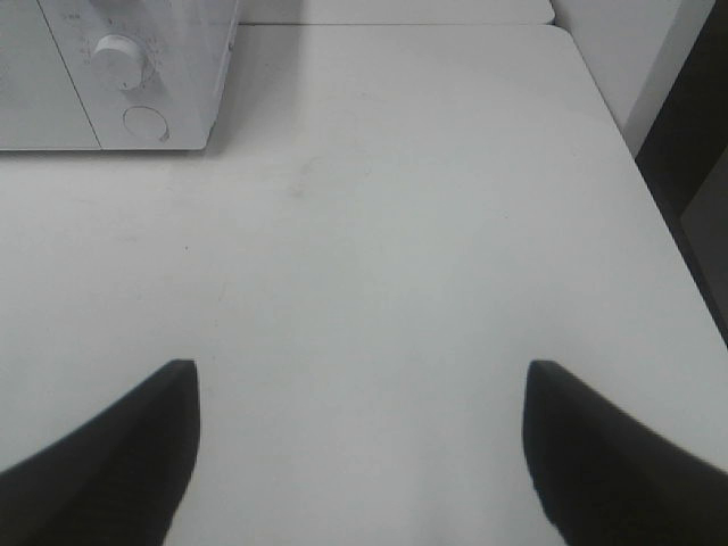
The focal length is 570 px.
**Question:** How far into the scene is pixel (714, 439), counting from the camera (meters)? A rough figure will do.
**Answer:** 0.36 m

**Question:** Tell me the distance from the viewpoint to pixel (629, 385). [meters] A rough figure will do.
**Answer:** 0.38 m

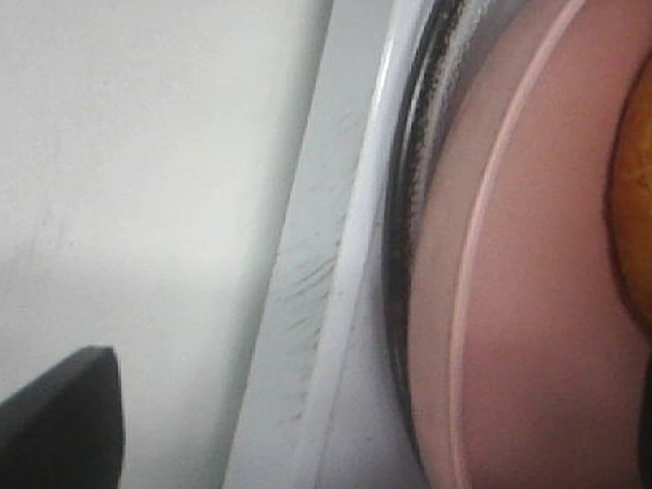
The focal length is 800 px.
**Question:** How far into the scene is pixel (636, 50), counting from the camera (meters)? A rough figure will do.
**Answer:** 0.21 m

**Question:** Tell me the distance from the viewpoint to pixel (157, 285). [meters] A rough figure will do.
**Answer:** 0.21 m

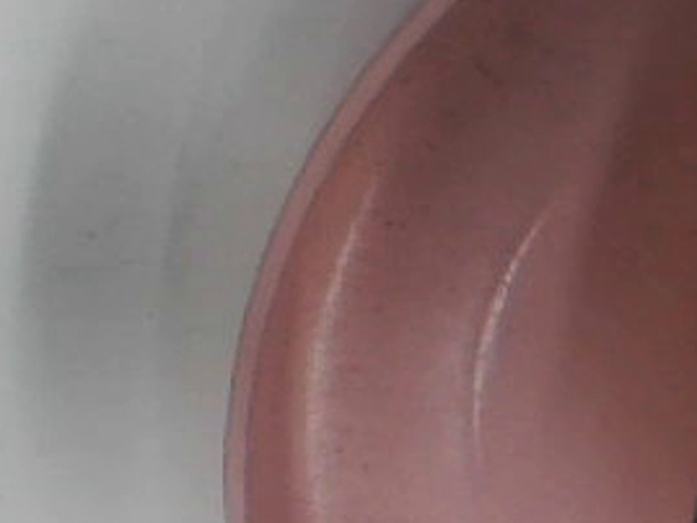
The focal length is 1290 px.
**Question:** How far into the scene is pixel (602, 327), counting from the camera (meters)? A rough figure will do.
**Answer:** 0.22 m

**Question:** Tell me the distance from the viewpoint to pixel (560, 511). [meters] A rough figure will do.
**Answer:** 0.23 m

